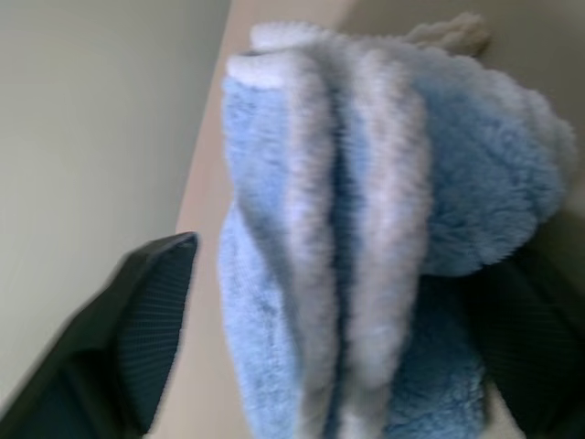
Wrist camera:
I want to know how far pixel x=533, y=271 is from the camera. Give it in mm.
65mm
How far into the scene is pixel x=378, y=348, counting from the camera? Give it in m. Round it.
0.06m
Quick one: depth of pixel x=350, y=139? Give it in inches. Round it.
2in
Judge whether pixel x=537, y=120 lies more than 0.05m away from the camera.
yes
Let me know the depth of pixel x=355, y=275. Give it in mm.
61mm
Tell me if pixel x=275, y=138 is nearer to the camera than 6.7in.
yes
